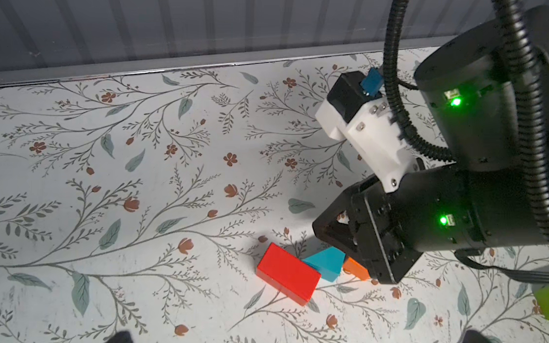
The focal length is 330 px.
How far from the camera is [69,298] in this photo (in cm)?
32.2

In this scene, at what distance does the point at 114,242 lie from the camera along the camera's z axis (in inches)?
13.70

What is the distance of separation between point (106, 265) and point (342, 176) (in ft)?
0.89

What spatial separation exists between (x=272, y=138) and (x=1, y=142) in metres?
0.30

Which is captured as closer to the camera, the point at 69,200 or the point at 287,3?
the point at 69,200

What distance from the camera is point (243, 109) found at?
0.44 meters

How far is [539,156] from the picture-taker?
0.13 metres

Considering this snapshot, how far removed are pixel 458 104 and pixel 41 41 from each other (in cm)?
49.3

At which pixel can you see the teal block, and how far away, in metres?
(326, 262), 0.329 metres

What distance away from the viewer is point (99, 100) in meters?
0.43

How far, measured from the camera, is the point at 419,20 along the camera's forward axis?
54.9 centimetres

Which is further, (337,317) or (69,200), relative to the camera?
(69,200)

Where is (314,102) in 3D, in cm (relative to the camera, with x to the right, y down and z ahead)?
(5.9, -9.2, 46.2)

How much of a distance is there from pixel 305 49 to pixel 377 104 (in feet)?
0.97

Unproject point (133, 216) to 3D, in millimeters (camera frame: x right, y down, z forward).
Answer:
(-148, 44, 362)

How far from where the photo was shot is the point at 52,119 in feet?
1.33

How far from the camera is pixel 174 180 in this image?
0.39 metres

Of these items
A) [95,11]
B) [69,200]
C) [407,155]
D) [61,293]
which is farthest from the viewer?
[95,11]
